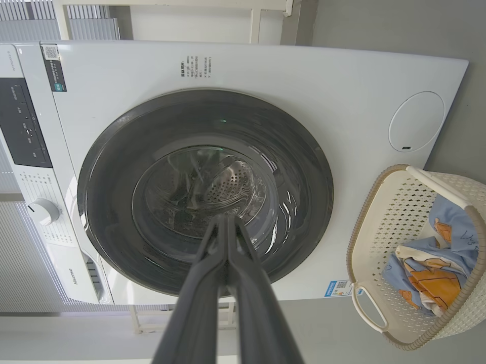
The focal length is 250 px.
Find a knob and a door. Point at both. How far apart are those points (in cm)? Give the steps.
Knob: at (43, 211), depth ≈ 47.0 cm
Door: at (108, 167), depth ≈ 41.0 cm
Gap in the image plane ≈ 17.0 cm
Depth gap = 47.0 - 41.0 = 6.0 cm
Total distance = √(gap in the image plane² + depth gap²) = √(17.0² + 6.0²) = 18.0 cm
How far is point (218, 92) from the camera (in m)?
0.365
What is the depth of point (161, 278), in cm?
56.2
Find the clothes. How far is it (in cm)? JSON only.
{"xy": [452, 217], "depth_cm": 39.3}
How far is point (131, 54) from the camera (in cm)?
35.4
